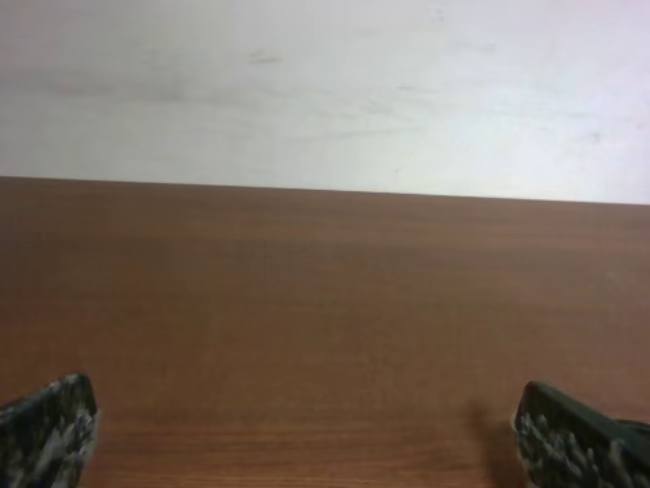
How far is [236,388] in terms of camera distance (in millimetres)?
308

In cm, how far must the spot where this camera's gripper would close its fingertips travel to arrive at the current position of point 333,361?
25.1

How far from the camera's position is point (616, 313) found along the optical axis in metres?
0.418

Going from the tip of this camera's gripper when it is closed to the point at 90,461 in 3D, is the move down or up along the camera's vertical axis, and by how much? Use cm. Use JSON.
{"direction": "down", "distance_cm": 9.3}

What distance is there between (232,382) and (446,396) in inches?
6.06

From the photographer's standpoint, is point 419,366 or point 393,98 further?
point 393,98

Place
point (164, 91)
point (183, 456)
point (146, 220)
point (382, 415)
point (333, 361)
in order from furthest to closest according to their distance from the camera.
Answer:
point (164, 91) → point (146, 220) → point (333, 361) → point (382, 415) → point (183, 456)

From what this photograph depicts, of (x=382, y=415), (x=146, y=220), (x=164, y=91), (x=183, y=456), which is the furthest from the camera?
(x=164, y=91)

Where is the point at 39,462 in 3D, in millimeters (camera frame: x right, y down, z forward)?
(-50, 39, 75)

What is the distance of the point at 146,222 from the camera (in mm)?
508

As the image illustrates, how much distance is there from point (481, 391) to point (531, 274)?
0.195 m

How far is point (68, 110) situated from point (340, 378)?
19.33 inches

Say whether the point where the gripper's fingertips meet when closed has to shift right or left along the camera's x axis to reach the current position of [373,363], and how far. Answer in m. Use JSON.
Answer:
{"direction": "right", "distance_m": 0.040}

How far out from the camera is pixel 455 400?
314mm

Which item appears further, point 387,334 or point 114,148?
point 114,148

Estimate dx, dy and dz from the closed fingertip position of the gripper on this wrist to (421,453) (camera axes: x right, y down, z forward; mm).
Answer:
(64, 97, 180)

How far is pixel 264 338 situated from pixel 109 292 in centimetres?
15.3

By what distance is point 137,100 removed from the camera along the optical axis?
0.552 m

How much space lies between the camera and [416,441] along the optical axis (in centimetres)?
28.3

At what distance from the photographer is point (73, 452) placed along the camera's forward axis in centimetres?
8.4

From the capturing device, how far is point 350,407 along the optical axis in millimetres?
302

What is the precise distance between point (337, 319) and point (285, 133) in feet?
0.983

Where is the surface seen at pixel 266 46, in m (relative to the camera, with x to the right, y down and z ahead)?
(-0.071, -0.238, 0.529)

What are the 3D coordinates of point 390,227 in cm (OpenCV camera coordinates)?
(8.0, -2.1, 54.1)

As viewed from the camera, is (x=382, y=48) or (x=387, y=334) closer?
(x=387, y=334)

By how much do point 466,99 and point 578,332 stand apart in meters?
0.325

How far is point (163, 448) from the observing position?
26.4 cm
